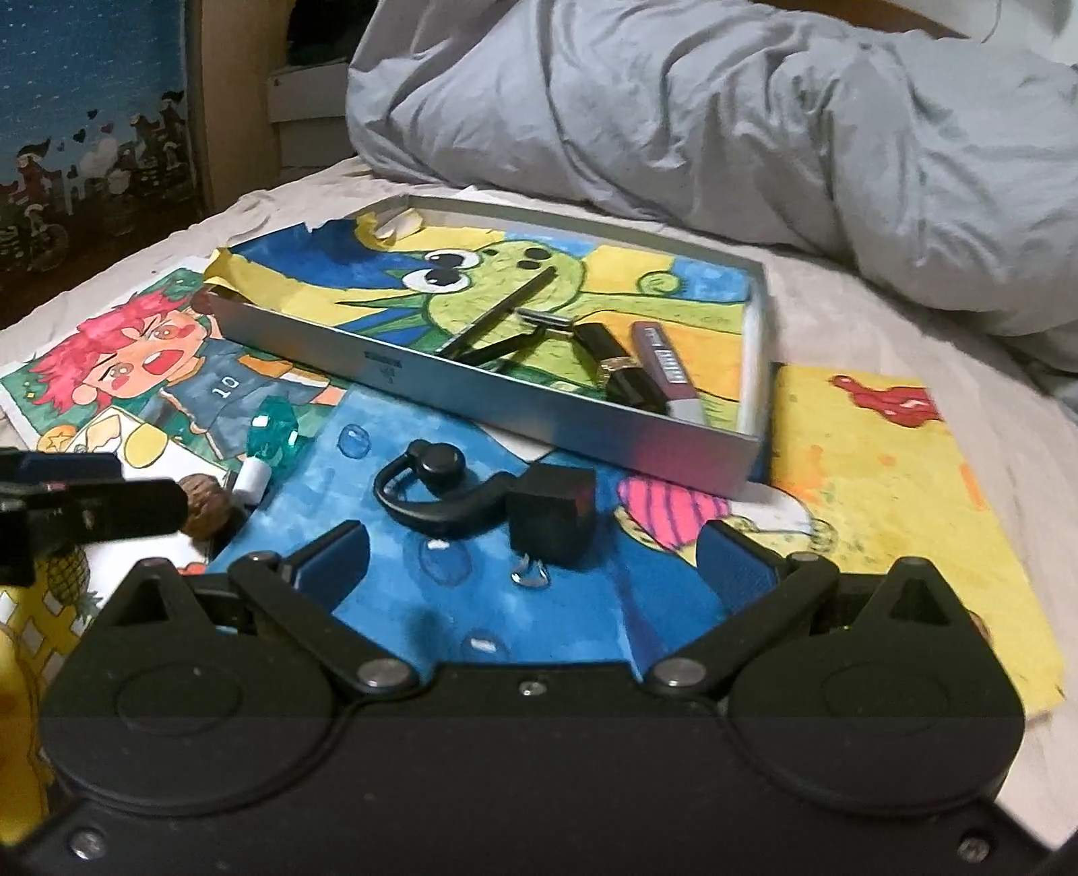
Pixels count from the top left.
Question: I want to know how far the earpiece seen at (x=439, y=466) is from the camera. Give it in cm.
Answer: The camera is 21.0 centimetres from the earpiece seen at (x=439, y=466).

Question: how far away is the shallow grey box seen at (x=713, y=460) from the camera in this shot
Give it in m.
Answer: It's roughly 0.207 metres from the lens.

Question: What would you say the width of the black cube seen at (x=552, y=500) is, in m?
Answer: 0.034 metres or so.

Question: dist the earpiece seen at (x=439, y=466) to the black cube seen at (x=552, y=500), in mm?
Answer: ~57 millimetres

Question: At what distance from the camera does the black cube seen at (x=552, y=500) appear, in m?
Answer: I'd say 0.178 metres.

